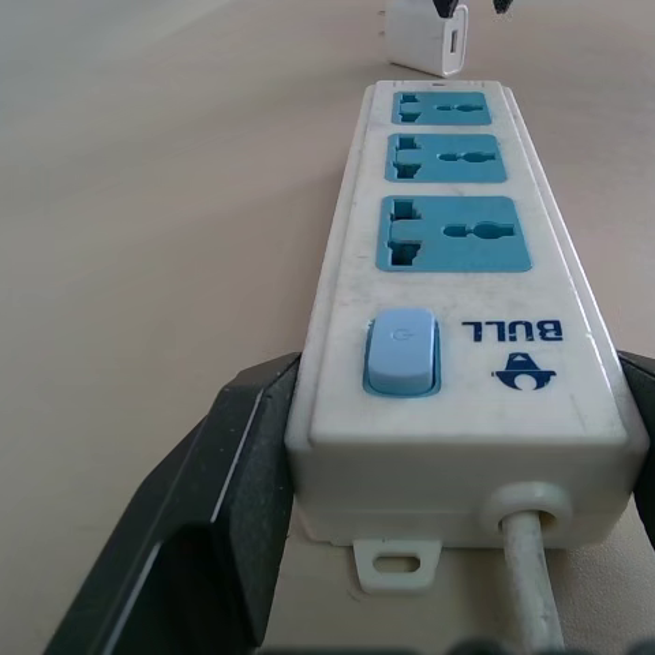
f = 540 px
### How wide is the power strip near x=463, y=396 from the gripper's point of view? Measure in cm. Roughly is fine. Answer in a sentence.
The real width of the power strip near x=463, y=396 is roughly 6 cm.

### How wide should I open the fingers to get around the pale blue end switch near x=401, y=347? Measure in cm. Roughly is fine. Answer in a sentence.
The real-world width of the pale blue end switch near x=401, y=347 is close to 1 cm.

